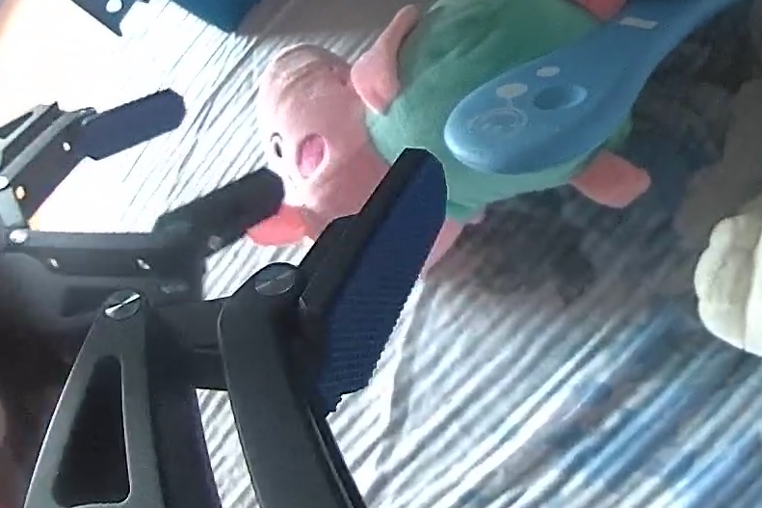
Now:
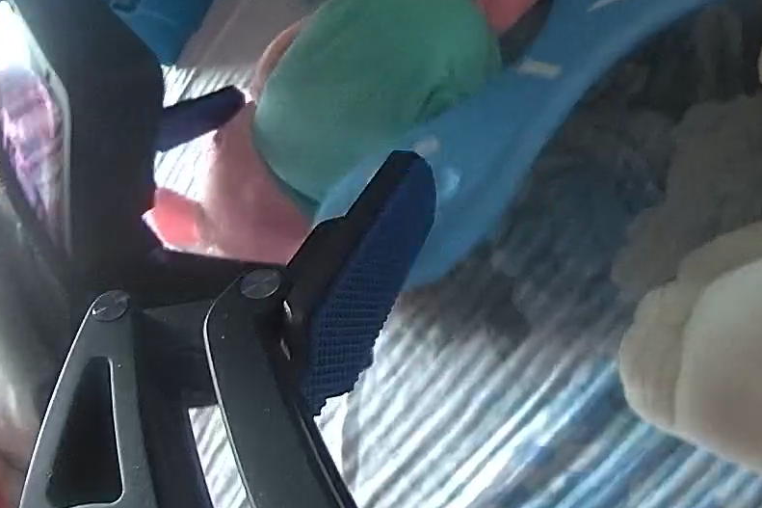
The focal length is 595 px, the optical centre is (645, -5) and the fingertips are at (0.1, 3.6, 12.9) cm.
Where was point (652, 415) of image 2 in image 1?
[725, 329]
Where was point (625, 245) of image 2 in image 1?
[687, 197]
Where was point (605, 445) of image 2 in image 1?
[659, 383]
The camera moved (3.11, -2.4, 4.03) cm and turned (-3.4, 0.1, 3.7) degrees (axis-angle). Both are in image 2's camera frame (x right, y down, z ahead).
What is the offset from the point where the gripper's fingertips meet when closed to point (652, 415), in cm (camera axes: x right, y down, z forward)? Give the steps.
Same point in image 1: (725, 329)
Lens distortion: too large to triangulate
Depth ≈ 14.1 cm
Right of the camera ≈ 0.2 cm
Down from the camera ≈ 12.2 cm
Offset = (right, down, depth) - fingertips = (0.2, 12.2, 14.1) - (0.1, 3.6, 12.9) = (0.1, 8.6, 1.2) cm
Between the fingers? no
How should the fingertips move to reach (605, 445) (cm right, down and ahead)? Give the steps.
Same point in image 1: (659, 383)
Lens distortion: too large to triangulate
Depth ≈ 17.9 cm
Right of the camera ≈ -1.5 cm
Down from the camera ≈ 17.2 cm
Offset = (right, down, depth) - fingertips = (-1.5, 17.2, 17.9) - (0.1, 3.6, 12.9) = (-1.6, 13.6, 5.0) cm
Between the fingers? no
